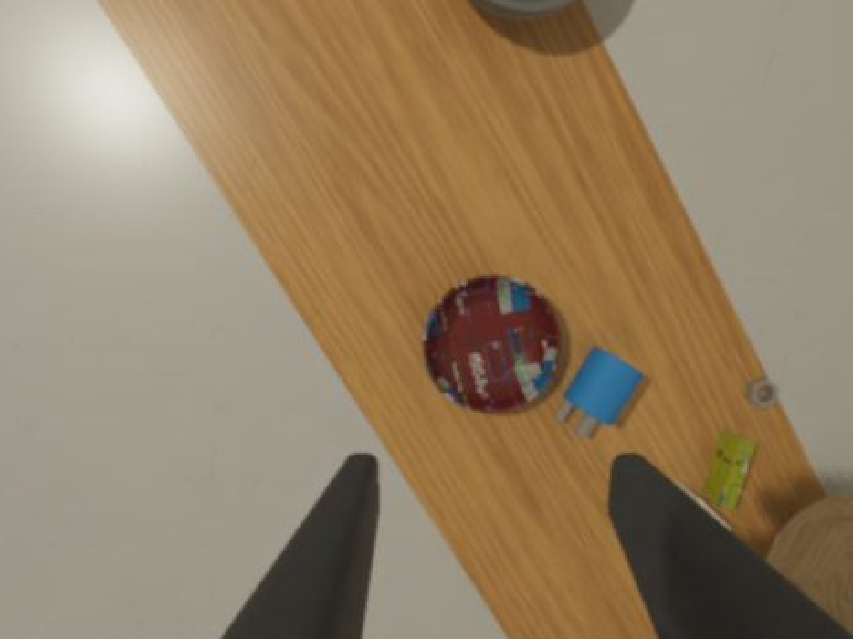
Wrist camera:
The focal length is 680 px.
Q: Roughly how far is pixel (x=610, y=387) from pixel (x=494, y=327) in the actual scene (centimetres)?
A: approx. 9 cm
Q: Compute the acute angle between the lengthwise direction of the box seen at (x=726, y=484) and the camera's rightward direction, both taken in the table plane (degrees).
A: approx. 76°
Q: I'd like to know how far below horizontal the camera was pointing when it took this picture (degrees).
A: approx. 82°
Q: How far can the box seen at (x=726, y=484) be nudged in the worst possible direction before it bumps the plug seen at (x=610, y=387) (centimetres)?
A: approx. 9 cm
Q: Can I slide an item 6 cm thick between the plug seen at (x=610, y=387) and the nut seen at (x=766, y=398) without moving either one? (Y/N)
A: Y
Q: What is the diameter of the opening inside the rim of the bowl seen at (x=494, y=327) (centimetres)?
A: approx. 9 cm
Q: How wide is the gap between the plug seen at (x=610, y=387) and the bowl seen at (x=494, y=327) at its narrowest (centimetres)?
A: approx. 2 cm
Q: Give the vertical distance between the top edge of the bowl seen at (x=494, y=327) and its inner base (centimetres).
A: approx. 2 cm
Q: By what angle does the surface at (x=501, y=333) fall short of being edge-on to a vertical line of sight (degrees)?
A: approx. 90°
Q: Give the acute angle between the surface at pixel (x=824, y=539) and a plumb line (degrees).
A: approx. 90°
